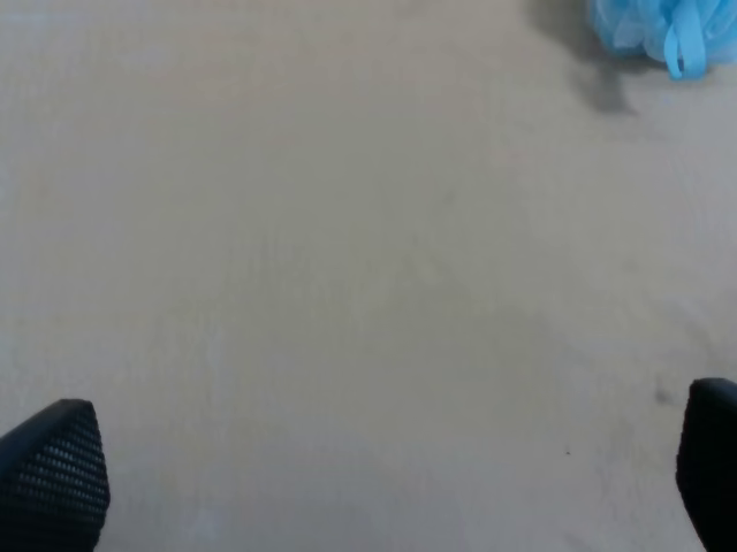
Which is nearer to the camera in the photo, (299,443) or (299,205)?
(299,443)

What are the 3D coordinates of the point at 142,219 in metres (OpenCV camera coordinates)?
(-0.142, -0.036, 0.437)

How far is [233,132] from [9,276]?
0.545 feet

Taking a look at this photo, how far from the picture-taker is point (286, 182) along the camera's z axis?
18.01 inches

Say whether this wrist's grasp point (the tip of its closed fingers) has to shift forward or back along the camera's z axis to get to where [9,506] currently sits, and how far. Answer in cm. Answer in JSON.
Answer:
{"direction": "back", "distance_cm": 2.8}

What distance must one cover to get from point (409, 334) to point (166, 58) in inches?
11.13

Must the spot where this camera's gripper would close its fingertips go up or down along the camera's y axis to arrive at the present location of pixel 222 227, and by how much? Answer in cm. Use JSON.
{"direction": "up", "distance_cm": 5.9}

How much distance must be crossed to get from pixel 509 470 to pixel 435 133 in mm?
236

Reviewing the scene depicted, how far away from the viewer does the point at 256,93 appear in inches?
19.69

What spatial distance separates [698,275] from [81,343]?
363 mm

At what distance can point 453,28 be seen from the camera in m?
0.547

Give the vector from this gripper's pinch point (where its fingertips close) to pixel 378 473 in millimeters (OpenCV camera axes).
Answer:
(0, 72, 237)

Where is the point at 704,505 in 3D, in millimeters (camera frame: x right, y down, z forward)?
(53, 36, 113)

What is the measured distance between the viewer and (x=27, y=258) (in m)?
0.418

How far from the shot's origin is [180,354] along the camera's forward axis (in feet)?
1.273

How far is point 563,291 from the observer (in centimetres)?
42.1

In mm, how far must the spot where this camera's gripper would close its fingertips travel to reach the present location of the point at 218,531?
250

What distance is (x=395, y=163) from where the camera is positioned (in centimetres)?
47.0

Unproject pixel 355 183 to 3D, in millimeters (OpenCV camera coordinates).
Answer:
(-11, -62, 459)

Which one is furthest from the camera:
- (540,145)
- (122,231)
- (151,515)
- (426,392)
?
(540,145)

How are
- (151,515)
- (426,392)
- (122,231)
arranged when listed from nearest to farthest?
(151,515) < (426,392) < (122,231)

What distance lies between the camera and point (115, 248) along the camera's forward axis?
42.4 centimetres

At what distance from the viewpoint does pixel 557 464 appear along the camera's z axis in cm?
36.4

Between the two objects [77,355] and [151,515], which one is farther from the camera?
[77,355]

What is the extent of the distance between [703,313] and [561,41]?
0.800 feet

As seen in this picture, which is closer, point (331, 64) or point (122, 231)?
point (122, 231)

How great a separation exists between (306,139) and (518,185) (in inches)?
5.74
